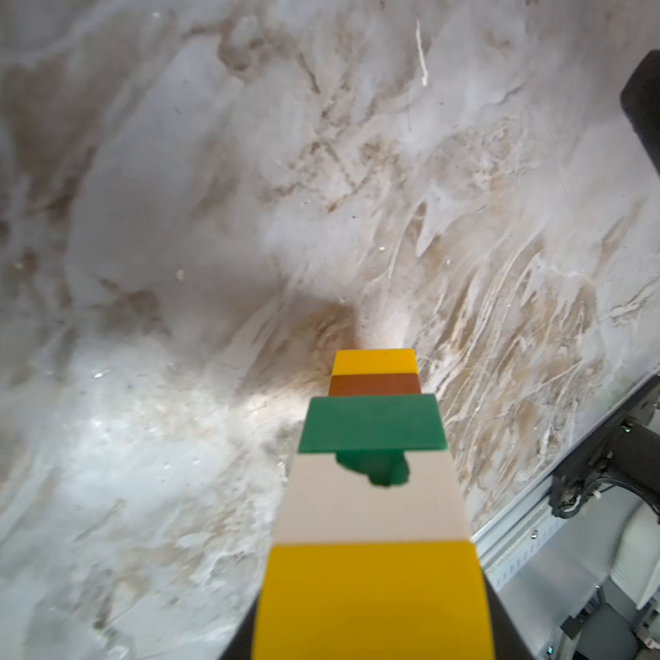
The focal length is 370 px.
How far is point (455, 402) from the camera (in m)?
0.225
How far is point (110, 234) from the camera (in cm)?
10.2
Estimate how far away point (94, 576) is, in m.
0.135
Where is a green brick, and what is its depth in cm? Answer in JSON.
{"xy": [347, 422], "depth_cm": 8.5}
